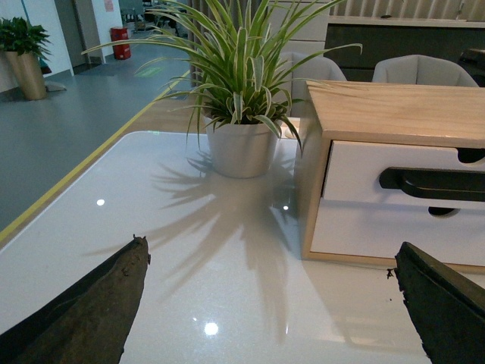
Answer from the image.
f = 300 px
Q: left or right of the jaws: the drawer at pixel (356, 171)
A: right
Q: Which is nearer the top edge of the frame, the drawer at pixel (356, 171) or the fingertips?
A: the drawer at pixel (356, 171)
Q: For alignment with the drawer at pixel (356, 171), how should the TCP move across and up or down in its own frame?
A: right 12.5 cm, then down 9.1 cm
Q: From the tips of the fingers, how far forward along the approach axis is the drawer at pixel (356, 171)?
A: 23.6 cm
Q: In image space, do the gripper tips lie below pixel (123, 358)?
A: no
